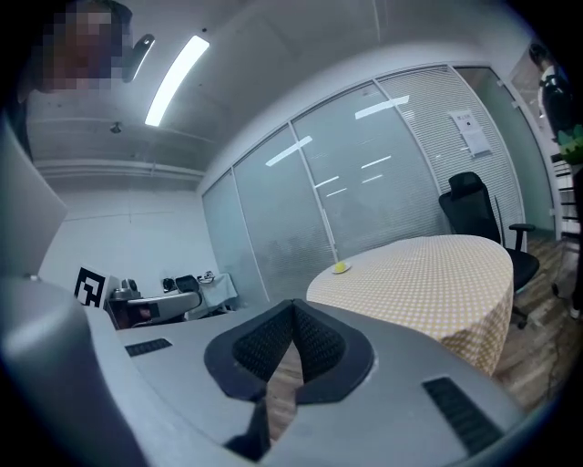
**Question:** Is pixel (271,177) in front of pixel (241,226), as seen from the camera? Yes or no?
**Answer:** Yes.

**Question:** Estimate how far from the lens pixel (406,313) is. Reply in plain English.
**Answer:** Depth: 0.28 m.

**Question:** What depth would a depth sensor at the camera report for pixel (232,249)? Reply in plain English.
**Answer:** 2.06 m.

